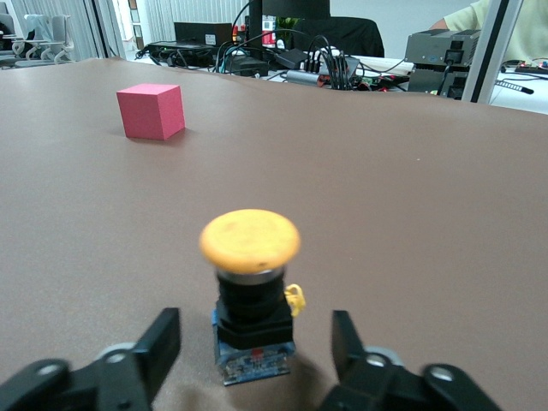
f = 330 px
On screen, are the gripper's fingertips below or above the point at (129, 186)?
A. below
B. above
A. below
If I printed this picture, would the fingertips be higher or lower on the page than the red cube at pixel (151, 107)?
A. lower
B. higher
A. lower
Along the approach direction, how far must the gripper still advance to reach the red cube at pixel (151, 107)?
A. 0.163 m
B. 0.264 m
B. 0.264 m
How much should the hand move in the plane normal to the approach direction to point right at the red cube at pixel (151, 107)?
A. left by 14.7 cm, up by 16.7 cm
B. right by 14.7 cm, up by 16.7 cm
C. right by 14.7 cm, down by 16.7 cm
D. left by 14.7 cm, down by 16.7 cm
A. left by 14.7 cm, up by 16.7 cm
